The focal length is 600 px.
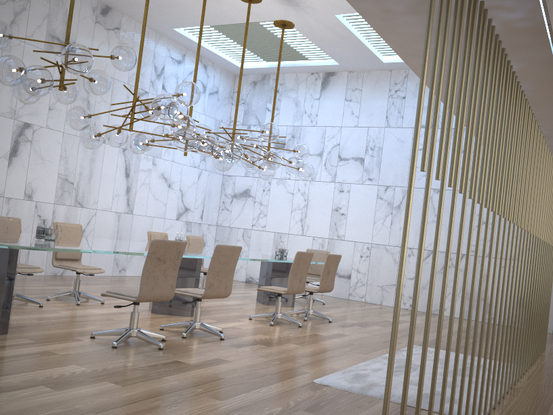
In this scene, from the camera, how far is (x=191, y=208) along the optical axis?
45.2 ft

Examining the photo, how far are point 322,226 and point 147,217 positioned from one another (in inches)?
151

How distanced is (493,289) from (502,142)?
100cm

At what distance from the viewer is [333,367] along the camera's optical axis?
5.55m

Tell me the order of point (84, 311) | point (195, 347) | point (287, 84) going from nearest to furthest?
point (195, 347)
point (84, 311)
point (287, 84)

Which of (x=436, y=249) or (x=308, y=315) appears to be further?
(x=308, y=315)

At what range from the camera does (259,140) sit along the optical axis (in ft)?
29.6

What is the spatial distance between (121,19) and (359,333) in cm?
745

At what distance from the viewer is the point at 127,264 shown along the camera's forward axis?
12068 millimetres

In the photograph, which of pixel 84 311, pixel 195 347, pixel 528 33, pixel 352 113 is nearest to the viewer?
pixel 528 33

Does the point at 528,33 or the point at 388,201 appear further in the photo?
the point at 388,201

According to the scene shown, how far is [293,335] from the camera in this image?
7.16 m

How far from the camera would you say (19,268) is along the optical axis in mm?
6752

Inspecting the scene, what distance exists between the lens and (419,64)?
4380mm

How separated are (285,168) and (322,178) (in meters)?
0.98

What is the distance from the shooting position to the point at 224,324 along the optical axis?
7.35 metres

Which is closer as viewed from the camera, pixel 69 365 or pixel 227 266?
pixel 69 365

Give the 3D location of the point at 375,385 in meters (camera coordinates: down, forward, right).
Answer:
(1.47, 4.96, 0.82)

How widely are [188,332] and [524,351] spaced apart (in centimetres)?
347

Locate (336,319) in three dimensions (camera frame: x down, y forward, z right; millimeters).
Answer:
(1715, 9171, 916)

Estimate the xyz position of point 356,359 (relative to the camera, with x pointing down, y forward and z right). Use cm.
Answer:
(155, 613, 81)

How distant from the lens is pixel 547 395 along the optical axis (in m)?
5.50

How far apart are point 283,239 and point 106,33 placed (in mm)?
5798
